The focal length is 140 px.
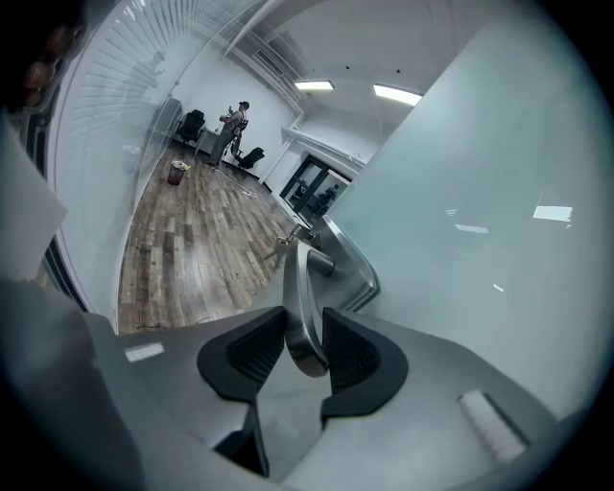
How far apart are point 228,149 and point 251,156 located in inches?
28.44

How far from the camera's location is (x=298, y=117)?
3696 millimetres

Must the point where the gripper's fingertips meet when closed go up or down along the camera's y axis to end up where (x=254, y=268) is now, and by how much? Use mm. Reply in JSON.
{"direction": "down", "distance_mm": 247}

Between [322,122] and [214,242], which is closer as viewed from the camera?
[214,242]

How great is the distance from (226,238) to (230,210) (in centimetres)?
75.4

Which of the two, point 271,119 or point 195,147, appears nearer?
point 195,147

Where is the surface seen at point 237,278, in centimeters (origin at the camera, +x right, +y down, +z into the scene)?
(-66.3, 34.5, 124.7)

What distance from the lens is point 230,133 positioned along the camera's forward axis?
2.99m

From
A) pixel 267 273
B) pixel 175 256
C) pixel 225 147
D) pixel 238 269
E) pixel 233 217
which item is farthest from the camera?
pixel 225 147

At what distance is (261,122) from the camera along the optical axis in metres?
3.47

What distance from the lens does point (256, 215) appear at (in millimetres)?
2580

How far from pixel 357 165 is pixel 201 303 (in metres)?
3.31

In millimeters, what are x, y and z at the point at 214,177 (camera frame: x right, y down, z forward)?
(-1974, -1338, 2579)

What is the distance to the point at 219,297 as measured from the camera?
970 mm

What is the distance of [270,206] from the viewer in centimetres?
343.6

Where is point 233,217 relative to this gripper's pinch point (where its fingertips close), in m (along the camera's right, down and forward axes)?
(-1.116, -0.419, 1.904)

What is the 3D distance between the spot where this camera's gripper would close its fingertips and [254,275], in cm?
146.7

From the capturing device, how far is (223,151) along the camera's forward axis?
123.23 inches

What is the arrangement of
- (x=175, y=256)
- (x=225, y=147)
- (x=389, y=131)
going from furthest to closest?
(x=225, y=147) > (x=389, y=131) > (x=175, y=256)

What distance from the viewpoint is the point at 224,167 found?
351.2 centimetres

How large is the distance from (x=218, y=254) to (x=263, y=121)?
14.219 feet

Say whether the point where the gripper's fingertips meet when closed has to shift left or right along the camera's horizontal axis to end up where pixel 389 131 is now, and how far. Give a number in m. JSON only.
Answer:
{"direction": "right", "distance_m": 1.780}

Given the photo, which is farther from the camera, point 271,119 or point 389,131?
point 271,119

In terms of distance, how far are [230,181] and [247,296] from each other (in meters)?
2.91

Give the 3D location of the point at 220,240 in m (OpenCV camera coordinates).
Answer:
(-0.987, -0.015, 1.469)

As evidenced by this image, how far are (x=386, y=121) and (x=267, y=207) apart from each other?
3.34 meters

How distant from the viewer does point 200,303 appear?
82.7 centimetres
